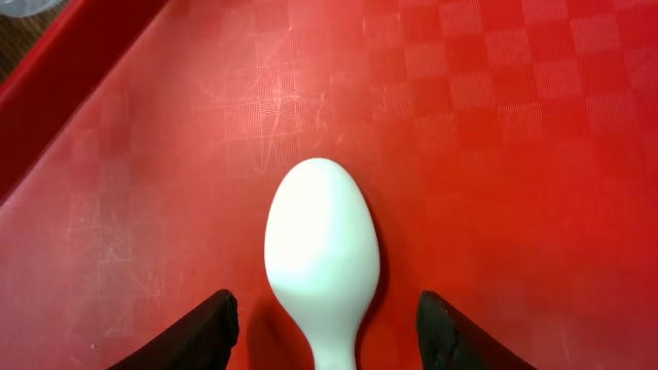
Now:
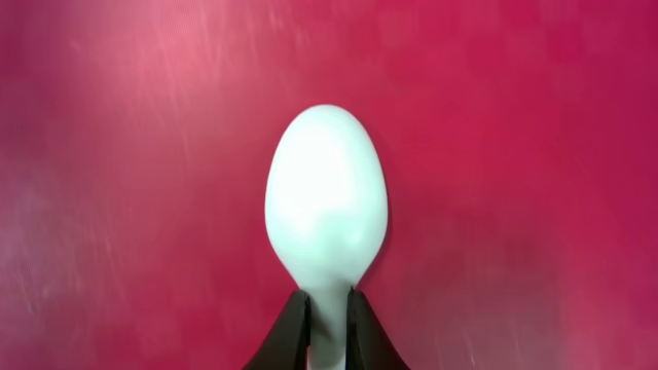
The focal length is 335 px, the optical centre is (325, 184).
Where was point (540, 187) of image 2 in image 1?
[580, 310]
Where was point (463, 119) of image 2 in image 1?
[492, 228]
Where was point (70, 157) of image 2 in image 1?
[144, 224]
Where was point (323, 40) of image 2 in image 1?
[358, 143]
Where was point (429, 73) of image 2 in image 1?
[458, 179]
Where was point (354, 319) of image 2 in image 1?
on the gripper
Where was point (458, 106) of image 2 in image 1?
[487, 214]
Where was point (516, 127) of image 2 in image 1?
[552, 242]
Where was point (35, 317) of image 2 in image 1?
[95, 353]
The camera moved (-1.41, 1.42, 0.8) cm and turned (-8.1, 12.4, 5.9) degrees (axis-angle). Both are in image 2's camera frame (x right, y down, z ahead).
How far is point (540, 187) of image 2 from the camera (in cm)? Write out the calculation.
Same point in image 1: (580, 310)
Lens distortion: small
With the camera's turn undone = (580, 310) rotated by (8.1, -12.4, -5.9) degrees = (481, 227)
Parallax in x = 481 - 540 = -59 px
Pixels from centre = 481 - 325 = 156 px
Depth = (focal length × move right - pixels from centre × move ahead) / parallax = (335 × (-1.41) - 156 × 0.8) / (-59) = (-472.35 - 124.8) / (-59) = -597.15 / (-59) = 10.1 cm
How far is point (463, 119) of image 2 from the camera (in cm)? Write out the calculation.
Same point in image 1: (492, 228)
Lens distortion: small
With the camera's turn undone = (492, 228) rotated by (8.1, -12.4, -5.9) degrees = (409, 166)
Parallax in x = 409 - 463 = -54 px
Pixels from centre = 409 - 325 = 84 px
Depth = (focal length × move right - pixels from centre × move ahead) / parallax = (335 × (-1.41) - 84 × 0.8) / (-54) = (-472.35 - 67.2) / (-54) = -539.55 / (-54) = 10.0 cm
